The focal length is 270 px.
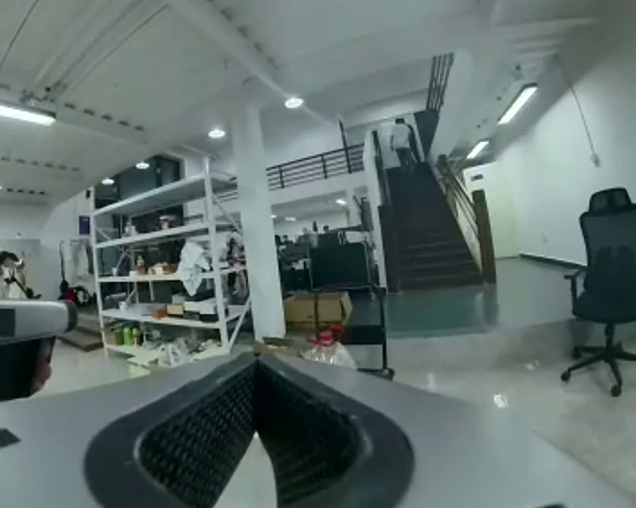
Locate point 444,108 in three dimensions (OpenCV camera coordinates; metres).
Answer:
(2.266, -2.408, 4.216)

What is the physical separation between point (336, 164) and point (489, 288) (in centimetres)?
611.0

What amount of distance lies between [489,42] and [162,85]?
313.2 cm

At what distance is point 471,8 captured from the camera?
1702mm

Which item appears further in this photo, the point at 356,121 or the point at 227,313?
the point at 356,121

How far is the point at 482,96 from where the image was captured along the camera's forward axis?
3.333 meters

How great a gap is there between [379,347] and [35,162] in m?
5.355

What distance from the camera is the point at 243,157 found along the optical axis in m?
2.475

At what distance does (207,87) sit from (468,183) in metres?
5.403

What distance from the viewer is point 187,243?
90.12 inches

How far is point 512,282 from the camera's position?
3.462 m

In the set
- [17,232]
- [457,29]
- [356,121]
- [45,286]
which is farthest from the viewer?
[356,121]

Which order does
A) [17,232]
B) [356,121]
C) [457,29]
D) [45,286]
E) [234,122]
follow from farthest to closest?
[356,121], [45,286], [17,232], [234,122], [457,29]

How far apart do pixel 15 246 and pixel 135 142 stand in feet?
12.453

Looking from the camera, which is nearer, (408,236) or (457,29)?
(457,29)

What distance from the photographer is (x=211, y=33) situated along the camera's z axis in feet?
4.720

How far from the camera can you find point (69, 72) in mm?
1417

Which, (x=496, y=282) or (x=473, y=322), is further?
(x=496, y=282)

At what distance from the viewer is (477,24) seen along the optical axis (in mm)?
1768

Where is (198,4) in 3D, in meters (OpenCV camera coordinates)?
(-0.694, -1.599, 1.199)

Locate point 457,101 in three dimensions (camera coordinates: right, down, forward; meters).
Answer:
(2.103, -2.123, 3.494)

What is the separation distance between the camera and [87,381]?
2092mm

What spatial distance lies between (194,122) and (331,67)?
162.0 centimetres
